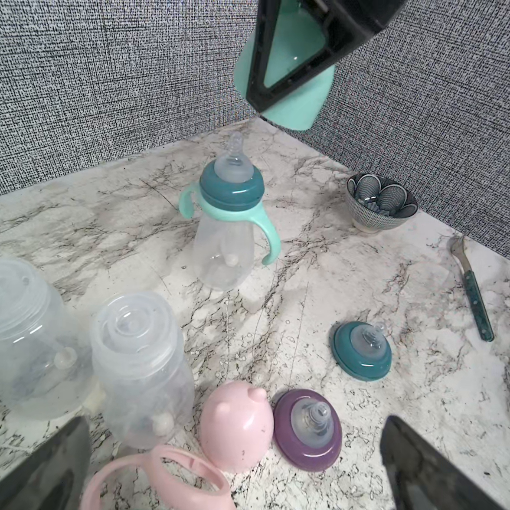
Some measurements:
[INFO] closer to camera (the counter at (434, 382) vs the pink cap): pink cap
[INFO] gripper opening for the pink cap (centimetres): 6.2
